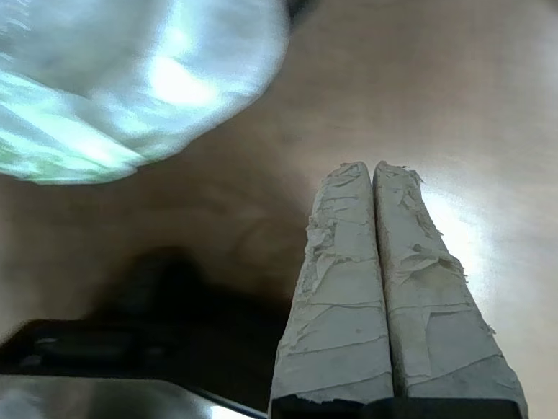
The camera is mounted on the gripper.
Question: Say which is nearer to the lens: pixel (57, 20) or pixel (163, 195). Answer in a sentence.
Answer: I'd say pixel (57, 20).

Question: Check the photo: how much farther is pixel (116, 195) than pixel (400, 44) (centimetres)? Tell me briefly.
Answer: Close to 19.6 cm.

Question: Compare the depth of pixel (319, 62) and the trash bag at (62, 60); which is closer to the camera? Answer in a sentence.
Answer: The trash bag at (62, 60) is nearer.

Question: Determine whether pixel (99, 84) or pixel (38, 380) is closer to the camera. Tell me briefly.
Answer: Pixel (99, 84), I think.

